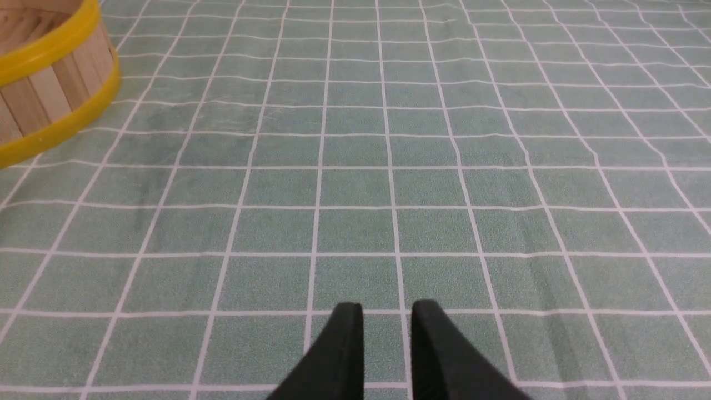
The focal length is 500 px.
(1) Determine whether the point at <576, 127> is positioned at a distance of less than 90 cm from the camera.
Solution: yep
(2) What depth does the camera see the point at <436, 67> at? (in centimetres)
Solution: 45.8 cm
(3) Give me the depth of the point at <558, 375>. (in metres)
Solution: 0.235 m
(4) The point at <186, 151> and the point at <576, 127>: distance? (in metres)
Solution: 0.290 m
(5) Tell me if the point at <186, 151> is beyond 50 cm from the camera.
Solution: nope
